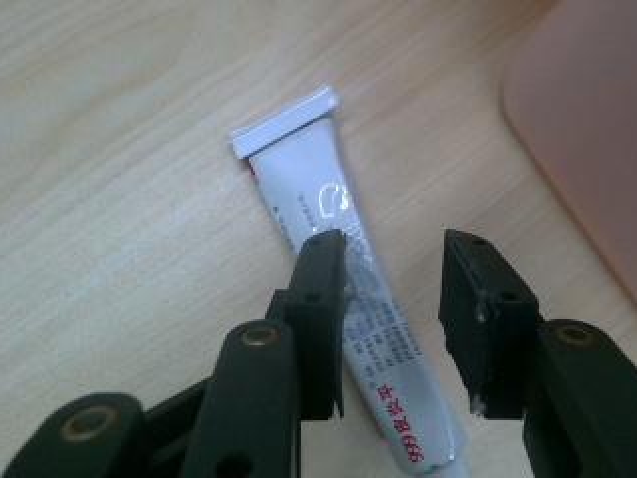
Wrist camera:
What's the distance from my viewpoint to the point at (273,281)?
Options: 211 millimetres | 136 millimetres
136 millimetres
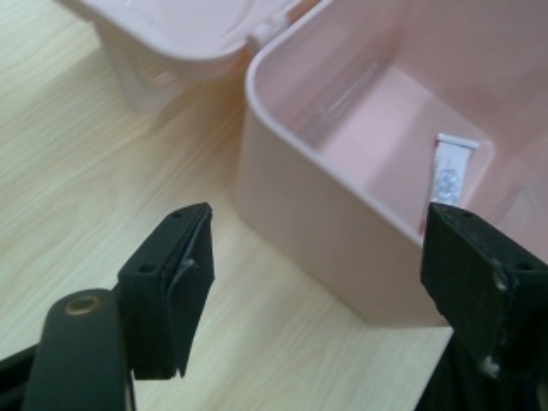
What's the distance from my viewpoint to the point at (247,59)?
Options: 164 millimetres | 76 millimetres | 35 millimetres
164 millimetres
